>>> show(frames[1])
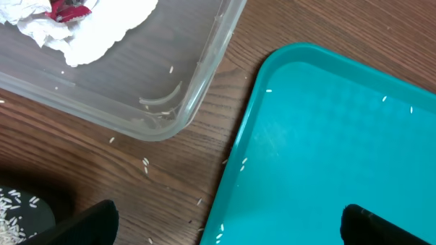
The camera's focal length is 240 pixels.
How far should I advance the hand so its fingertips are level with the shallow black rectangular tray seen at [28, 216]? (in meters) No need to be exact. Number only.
0.07
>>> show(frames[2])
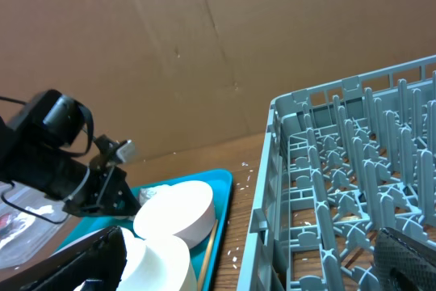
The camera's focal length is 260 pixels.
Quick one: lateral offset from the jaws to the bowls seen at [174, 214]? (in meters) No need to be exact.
0.10 to the left
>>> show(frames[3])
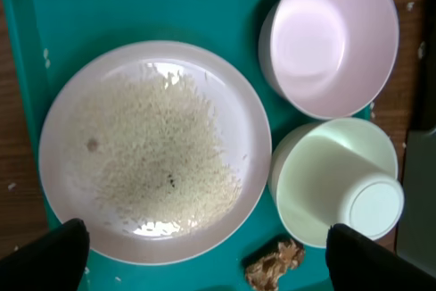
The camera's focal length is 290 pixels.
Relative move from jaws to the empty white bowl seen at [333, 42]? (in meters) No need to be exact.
0.12 to the right, 0.03 up, 0.21 forward
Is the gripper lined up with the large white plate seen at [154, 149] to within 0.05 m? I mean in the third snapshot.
no
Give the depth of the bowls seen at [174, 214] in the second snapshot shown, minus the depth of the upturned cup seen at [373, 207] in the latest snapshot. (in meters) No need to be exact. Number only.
0.15
